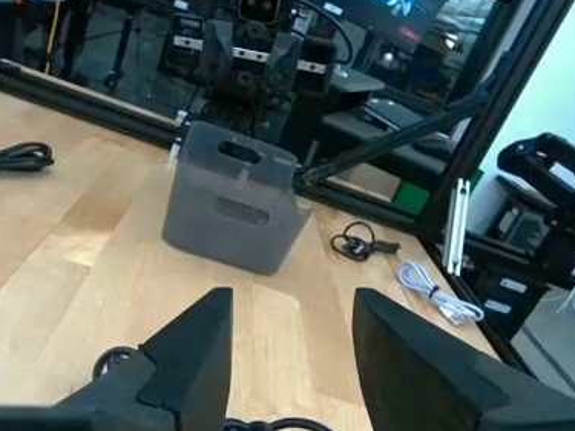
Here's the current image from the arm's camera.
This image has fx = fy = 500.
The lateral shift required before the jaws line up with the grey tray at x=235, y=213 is 2.2 cm left.
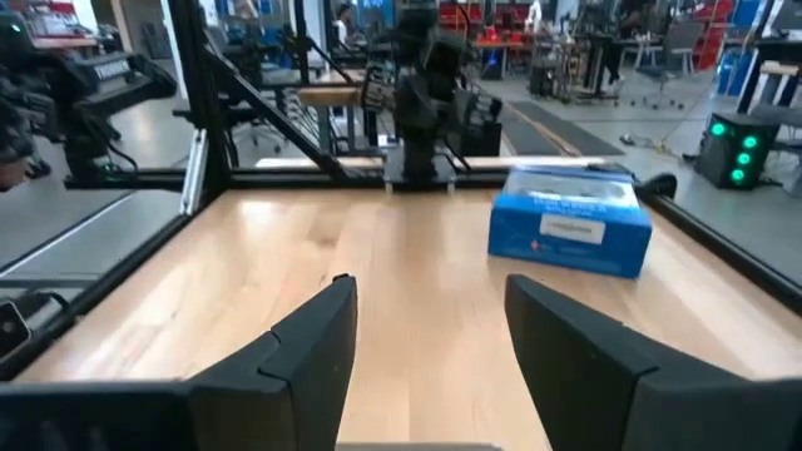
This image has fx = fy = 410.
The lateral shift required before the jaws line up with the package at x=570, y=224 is 17.9 cm right.
